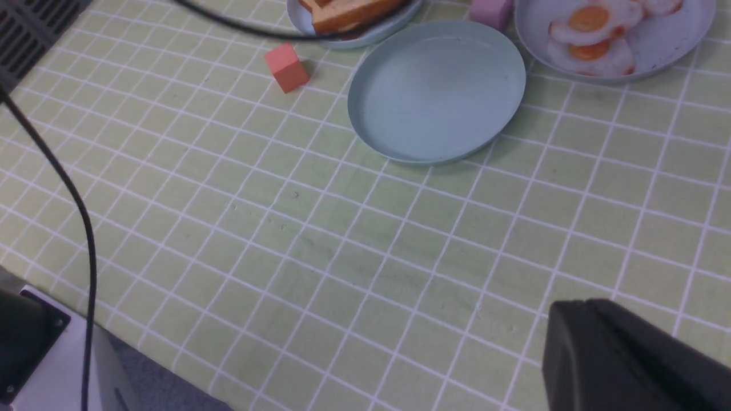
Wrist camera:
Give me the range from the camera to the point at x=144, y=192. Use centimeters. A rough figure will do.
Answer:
Approx. 61 centimeters.
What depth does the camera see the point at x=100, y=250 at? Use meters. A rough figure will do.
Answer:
Approx. 0.58 meters.
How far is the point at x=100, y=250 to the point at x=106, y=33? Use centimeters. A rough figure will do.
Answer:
Approx. 38 centimeters.
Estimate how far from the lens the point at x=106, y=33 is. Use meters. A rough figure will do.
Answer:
Approx. 0.78 meters.
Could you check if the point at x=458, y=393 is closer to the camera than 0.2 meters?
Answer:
No.
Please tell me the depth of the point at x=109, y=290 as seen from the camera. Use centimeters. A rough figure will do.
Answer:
Approx. 55 centimeters.
